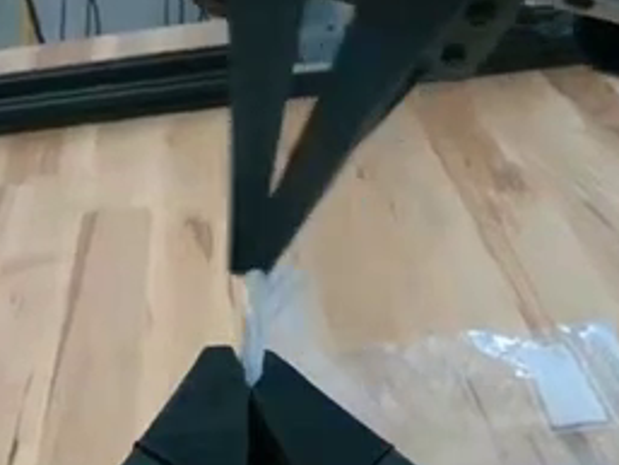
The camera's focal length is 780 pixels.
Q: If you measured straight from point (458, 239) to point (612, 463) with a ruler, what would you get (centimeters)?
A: The Euclidean distance from point (458, 239) to point (612, 463) measures 15.2 cm.
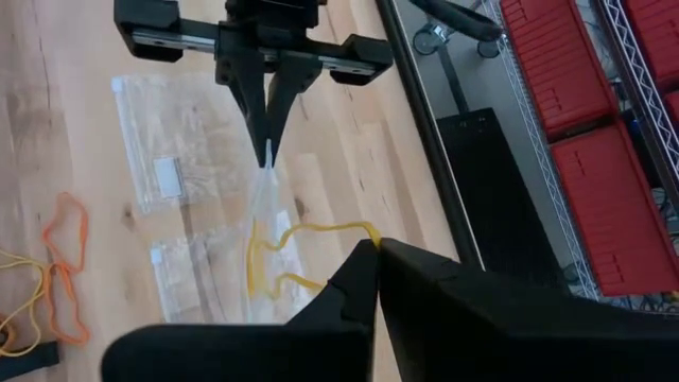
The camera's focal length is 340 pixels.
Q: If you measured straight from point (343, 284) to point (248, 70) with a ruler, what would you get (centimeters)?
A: The Euclidean distance from point (343, 284) to point (248, 70) measures 19.1 cm.
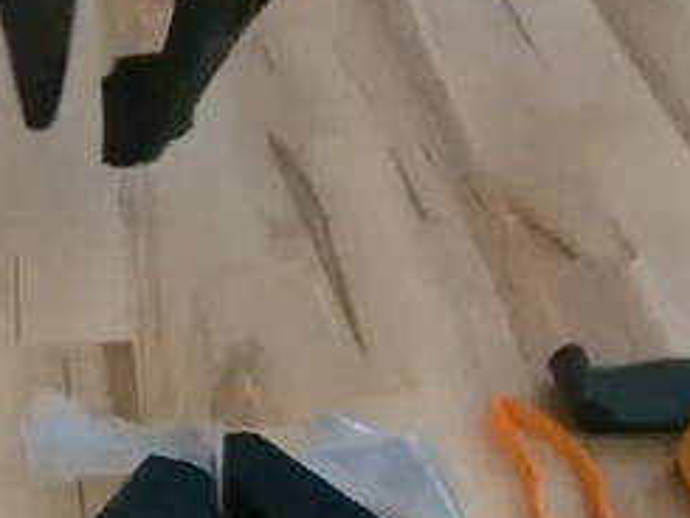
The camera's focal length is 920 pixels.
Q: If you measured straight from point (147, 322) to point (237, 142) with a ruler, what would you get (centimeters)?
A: The Euclidean distance from point (147, 322) to point (237, 142) measures 9.1 cm.
